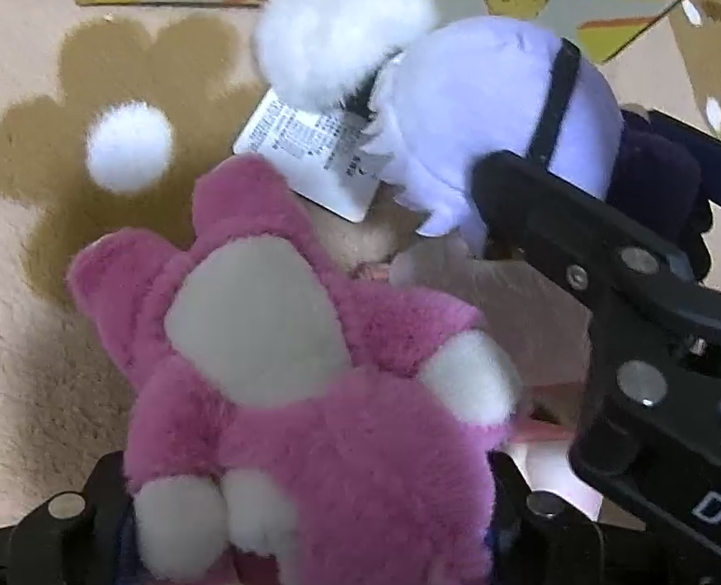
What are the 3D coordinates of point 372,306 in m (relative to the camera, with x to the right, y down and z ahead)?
(0.002, 0.003, 0.097)

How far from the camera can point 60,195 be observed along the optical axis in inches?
6.03

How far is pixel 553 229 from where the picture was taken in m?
0.096

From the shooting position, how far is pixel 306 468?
75 mm

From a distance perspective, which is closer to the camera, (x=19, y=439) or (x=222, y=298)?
(x=222, y=298)

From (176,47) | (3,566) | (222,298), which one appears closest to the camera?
(3,566)

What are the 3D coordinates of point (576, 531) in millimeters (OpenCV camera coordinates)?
(36, 39, 72)

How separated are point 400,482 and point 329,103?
136mm

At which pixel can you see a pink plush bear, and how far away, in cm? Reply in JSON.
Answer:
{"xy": [312, 397], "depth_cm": 8.3}

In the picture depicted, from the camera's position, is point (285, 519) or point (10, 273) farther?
point (10, 273)

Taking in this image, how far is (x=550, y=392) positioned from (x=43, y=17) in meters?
0.253

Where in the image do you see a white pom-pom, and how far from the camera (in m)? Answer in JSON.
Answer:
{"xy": [129, 147], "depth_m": 0.162}

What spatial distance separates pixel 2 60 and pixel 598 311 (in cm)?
22.1

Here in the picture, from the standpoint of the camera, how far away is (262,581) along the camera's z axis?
0.248 ft

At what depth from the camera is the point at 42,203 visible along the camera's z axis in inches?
5.94

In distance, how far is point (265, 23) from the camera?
157 mm

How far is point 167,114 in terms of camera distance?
6.59 inches

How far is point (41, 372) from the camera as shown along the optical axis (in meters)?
0.143

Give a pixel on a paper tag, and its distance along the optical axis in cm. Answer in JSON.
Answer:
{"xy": [312, 150], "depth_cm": 17.5}

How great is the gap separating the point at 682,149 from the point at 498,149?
0.205 ft
